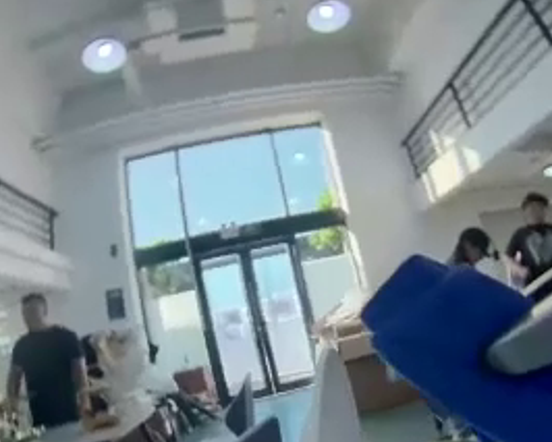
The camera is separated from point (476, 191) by 16.6 ft.
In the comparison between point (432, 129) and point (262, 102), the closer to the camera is point (432, 129).
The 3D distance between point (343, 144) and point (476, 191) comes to 8.2 ft.
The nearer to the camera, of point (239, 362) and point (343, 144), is point (239, 362).
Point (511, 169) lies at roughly 12.4 ft from the camera.
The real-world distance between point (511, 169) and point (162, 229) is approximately 17.3 ft.
